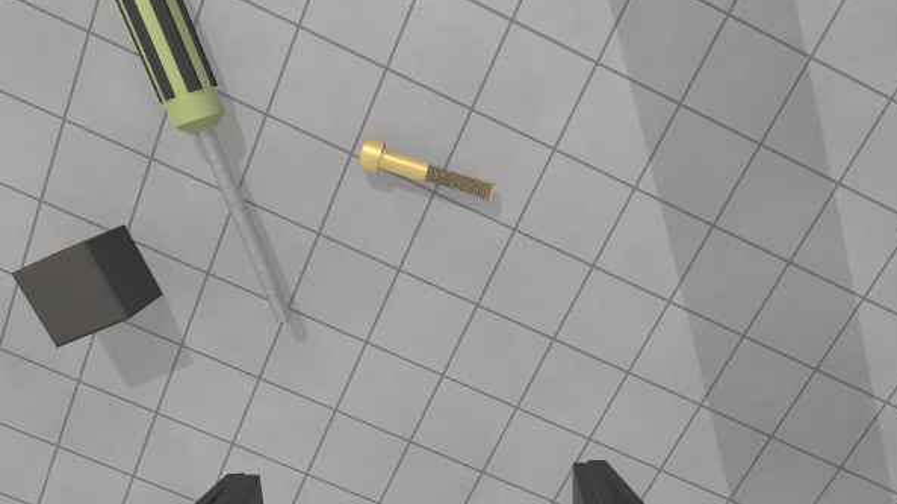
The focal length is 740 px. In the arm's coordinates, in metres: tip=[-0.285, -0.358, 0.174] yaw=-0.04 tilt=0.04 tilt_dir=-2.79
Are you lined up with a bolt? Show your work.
Bolt: pixel (416, 168)
Where the gripper would land: (459, 269)
Gap right in the image ≈ -0.010 m
Gap up in the image ≈ 0.032 m
Image right, in the arm's axes = (cos(yaw), sin(yaw)) = (cos(-0.04), sin(-0.04)) = (0.999, -0.040)
Image up, in the arm's axes = (-sin(yaw), cos(yaw)) = (0.040, 0.999)
Move = gap right × image right + gap up × image up = -0.010 × (0.999, -0.040) + 0.032 × (0.040, 0.999) = (-0.009, 0.032) m
Goal = tip + move = (-0.285, -0.358) + (-0.009, 0.032) = (-0.294, -0.326) m
Length of the move = √((-0.009)² + 0.032²) = 0.033 m
Lined up (within 0.02 m)? 0.033 ≥ 0.02, so no
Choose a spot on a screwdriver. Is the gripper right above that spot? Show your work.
Screwdriver: pixel (176, 65)
Where the gripper would land: (459, 269)
Gap right in the image ≈ -0.071 m
Gap up in the image ≈ 0.061 m
Image right, in the arm's axes = (cos(yaw), sin(yaw)) = (cos(-0.04), sin(-0.04)) = (0.999, -0.040)
Image up, in the arm's axes = (-sin(yaw), cos(yaw)) = (0.040, 0.999)
Move = gap right × image right + gap up × image up = -0.071 × (0.999, -0.040) + 0.061 × (0.040, 0.999) = (-0.068, 0.064) m
Goal = tip + move = (-0.285, -0.358) + (-0.068, 0.064) = (-0.353, -0.294) m
Length of the move = √((-0.068)² + 0.064²) = 0.093 m
Lined up (within 0.02 m)? 0.093 ≥ 0.02, so no
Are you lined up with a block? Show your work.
Block: pixel (88, 286)
Where the gripper would land: (459, 269)
Gap right in the image ≈ -0.100 m
Gap up in the image ≈ 0.004 m
Image right, in the arm's axes = (cos(yaw), sin(yaw)) = (cos(-0.04), sin(-0.04)) = (0.999, -0.040)
Image up, in the arm's axes = (-sin(yaw), cos(yaw)) = (0.040, 0.999)
Move = gap right × image right + gap up × image up = -0.100 × (0.999, -0.040) + 0.004 × (0.040, 0.999) = (-0.100, 0.008) m
Goal = tip + move = (-0.285, -0.358) + (-0.100, 0.008) = (-0.385, -0.350) m
Length of the move = √((-0.100)² + 0.008²) = 0.100 m
Lined up (within 0.02 m)? 0.100 ≥ 0.02, so no
